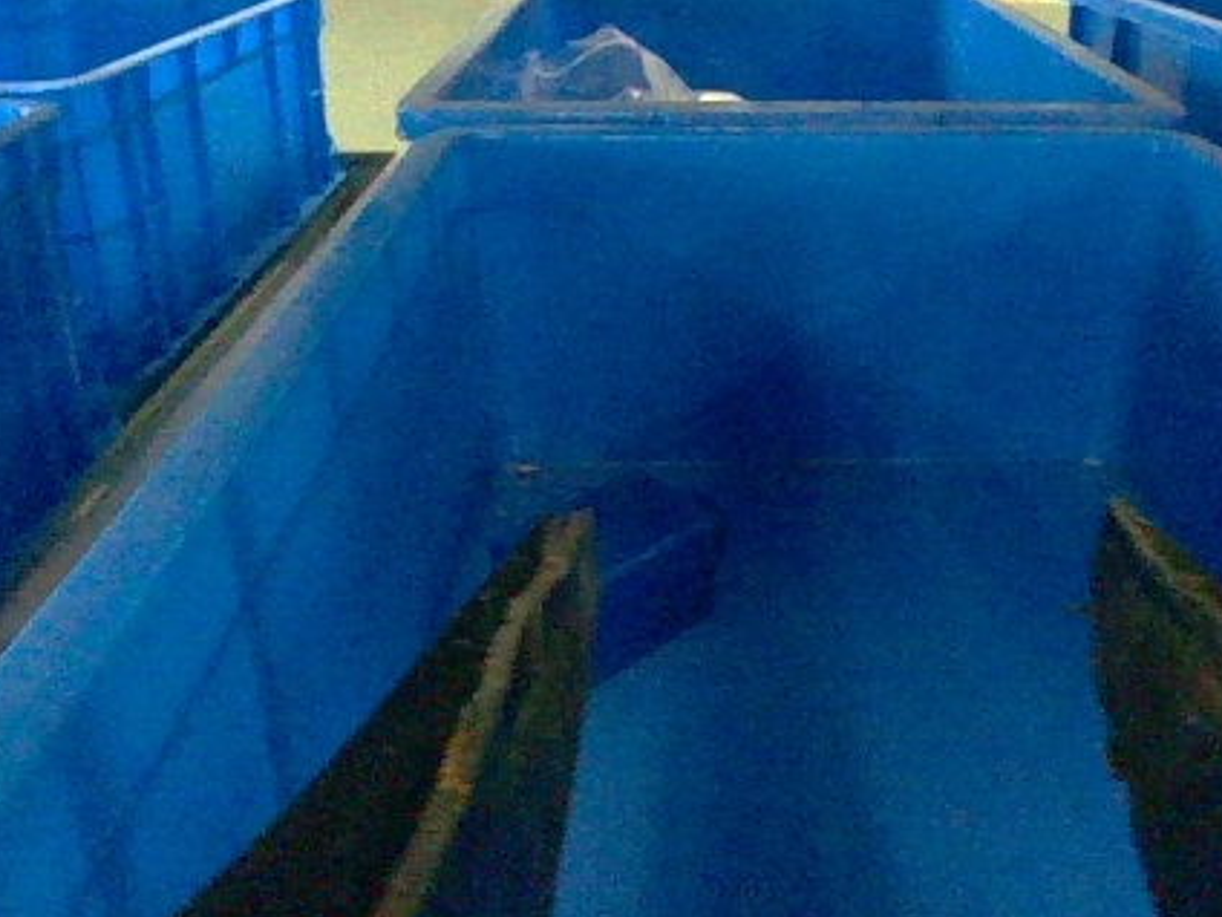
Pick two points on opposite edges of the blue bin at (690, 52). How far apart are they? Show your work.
Actual size: about 34.1 cm
Endpoints: (447, 56), (1072, 47)
Size in the image = sqrt((1072 - 447)^2 + (56 - 47)^2) = 625 px
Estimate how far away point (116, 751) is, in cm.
18.4
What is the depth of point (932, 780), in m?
0.36
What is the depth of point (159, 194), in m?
0.63
